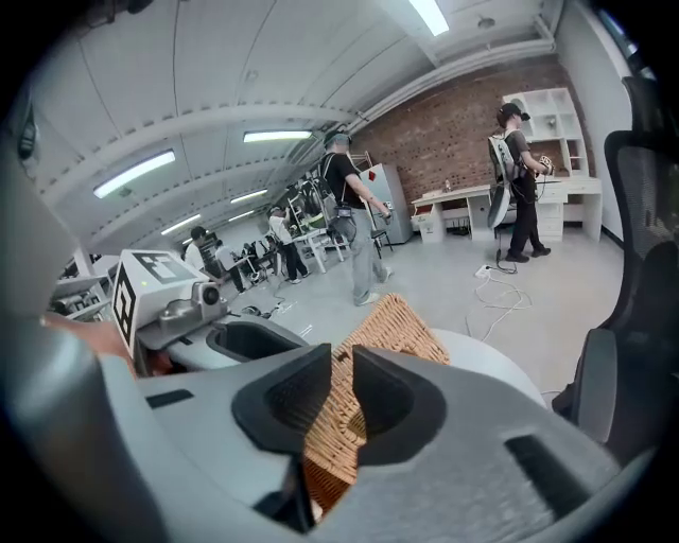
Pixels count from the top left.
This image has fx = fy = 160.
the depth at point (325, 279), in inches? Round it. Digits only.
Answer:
110
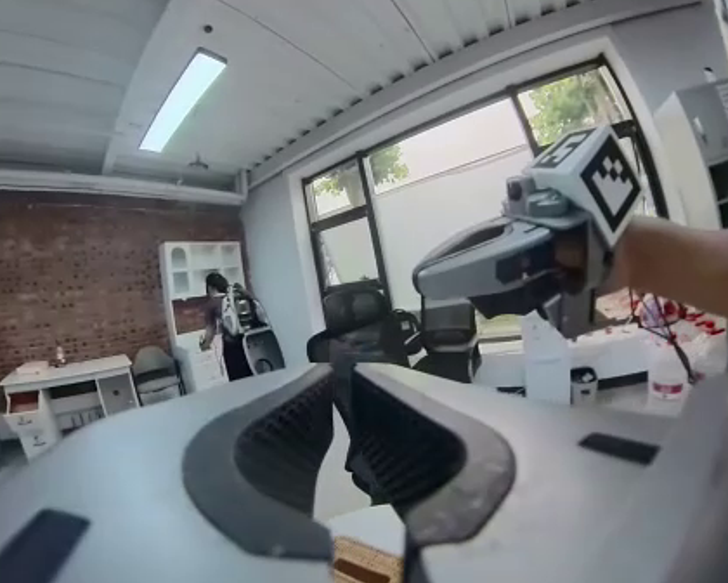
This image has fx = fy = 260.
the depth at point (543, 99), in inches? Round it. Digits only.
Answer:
66
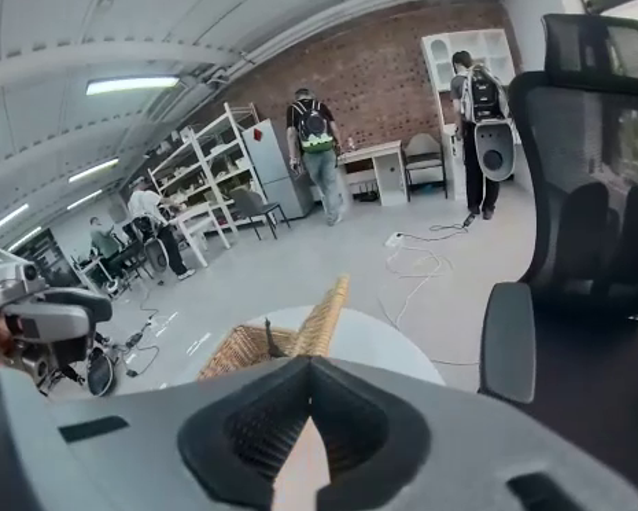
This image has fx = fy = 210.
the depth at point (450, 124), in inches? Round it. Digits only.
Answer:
83
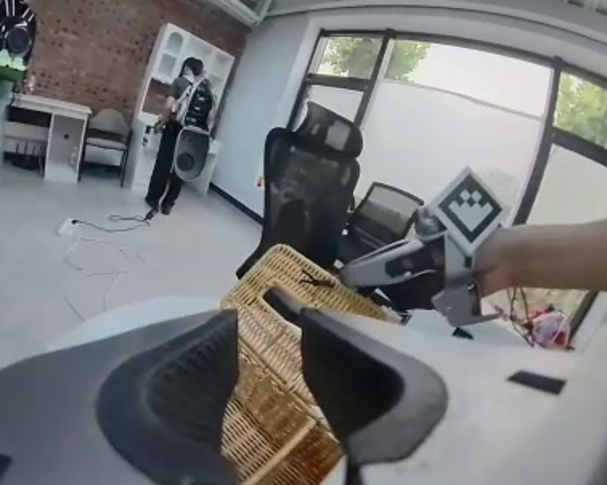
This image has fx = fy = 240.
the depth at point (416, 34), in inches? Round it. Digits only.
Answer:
72
